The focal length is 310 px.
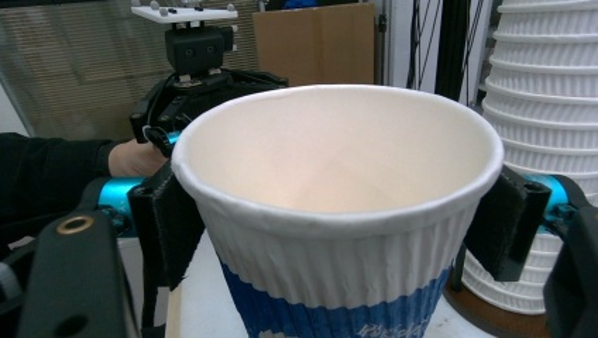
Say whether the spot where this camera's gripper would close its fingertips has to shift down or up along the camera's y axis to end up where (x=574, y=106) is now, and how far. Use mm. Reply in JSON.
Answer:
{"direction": "up", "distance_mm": 39}

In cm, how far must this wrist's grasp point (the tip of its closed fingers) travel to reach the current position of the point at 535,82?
14.2

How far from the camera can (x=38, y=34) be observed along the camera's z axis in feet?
6.537

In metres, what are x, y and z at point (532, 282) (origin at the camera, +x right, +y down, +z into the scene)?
(0.161, 0.079, 0.210)

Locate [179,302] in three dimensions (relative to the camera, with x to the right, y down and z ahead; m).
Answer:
(-0.109, 0.123, 0.280)

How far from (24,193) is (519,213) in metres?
0.431

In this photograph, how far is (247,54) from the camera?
223.6 centimetres

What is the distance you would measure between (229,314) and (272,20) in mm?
1788

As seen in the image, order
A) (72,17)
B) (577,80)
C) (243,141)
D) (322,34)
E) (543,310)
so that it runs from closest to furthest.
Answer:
(243,141) → (577,80) → (543,310) → (322,34) → (72,17)

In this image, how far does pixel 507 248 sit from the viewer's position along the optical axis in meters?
0.074

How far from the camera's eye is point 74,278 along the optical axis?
51 millimetres

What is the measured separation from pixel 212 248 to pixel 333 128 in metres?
0.283

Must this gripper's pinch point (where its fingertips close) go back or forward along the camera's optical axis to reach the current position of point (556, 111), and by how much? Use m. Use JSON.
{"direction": "forward", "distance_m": 0.052}

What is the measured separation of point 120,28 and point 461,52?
2159mm

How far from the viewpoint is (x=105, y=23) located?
207.9 cm

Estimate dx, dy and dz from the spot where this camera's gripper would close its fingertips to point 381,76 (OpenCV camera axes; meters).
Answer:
(0.547, -0.626, 1.950)

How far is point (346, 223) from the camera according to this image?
5.0 centimetres

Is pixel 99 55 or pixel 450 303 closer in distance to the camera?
pixel 450 303

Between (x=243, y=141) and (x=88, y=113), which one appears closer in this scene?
(x=243, y=141)

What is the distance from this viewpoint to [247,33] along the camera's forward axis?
2166 mm

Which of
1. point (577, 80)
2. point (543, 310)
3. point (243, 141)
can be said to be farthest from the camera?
point (543, 310)

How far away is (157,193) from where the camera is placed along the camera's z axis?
7.2 centimetres

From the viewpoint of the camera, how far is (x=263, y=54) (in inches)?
72.12

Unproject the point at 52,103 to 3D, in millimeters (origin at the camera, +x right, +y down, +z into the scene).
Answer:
(-1754, -464, 2167)

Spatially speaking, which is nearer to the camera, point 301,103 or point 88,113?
point 301,103

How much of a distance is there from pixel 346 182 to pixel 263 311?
52 mm

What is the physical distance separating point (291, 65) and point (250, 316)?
1919mm
